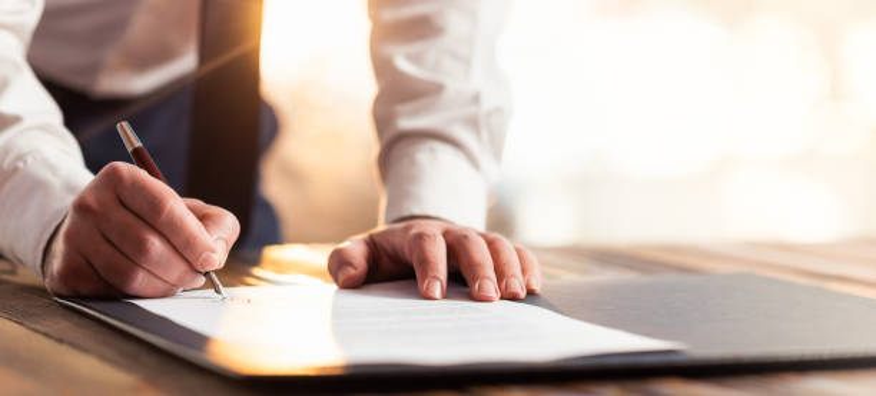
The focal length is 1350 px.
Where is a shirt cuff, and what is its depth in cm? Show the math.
Pixel: (432, 183)
Edges: (381, 163), (485, 205)
Apparent span = √((485 - 381)² + (205 - 163)²) = 112 px
Actual span ≈ 8.4 cm
Depth = focal length × actual span / apparent span = 1350 × 8.4 / 112 = 101.2 cm
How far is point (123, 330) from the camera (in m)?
0.668
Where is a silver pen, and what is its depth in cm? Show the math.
Pixel: (155, 173)
Edges: (120, 122), (225, 298)
Apparent span = √((225 - 120)² + (298 - 122)²) = 205 px
Actual span ≈ 12.0 cm
Depth = focal length × actual span / apparent span = 1350 × 12.0 / 205 = 79.0 cm
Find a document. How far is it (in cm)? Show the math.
Pixel: (382, 328)
Edges: (133, 302), (679, 345)
Apparent span = √((679 - 133)² + (345 - 302)²) = 548 px
Actual span ≈ 26.8 cm
Depth = focal length × actual span / apparent span = 1350 × 26.8 / 548 = 66.0 cm
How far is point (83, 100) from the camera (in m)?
1.257
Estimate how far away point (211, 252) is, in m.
0.735
